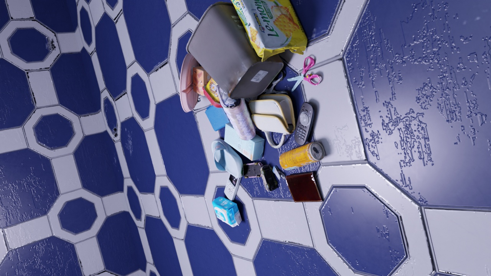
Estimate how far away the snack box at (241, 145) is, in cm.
127.1
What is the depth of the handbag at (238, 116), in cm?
116.1
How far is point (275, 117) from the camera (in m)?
1.083
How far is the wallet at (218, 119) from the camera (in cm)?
137.8
